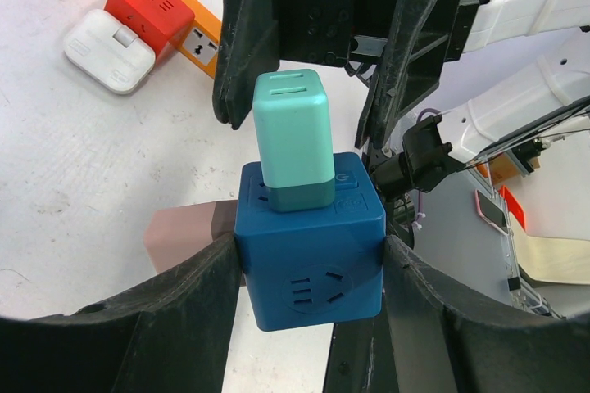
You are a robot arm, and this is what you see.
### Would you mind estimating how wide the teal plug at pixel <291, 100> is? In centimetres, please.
2.5 centimetres.

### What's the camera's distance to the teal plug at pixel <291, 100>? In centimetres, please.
11.4 centimetres.

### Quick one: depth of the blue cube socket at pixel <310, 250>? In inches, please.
5.3 inches.

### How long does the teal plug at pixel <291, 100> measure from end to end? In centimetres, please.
5.1 centimetres.

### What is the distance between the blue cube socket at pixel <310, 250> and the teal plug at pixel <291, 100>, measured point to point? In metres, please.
0.056 metres.

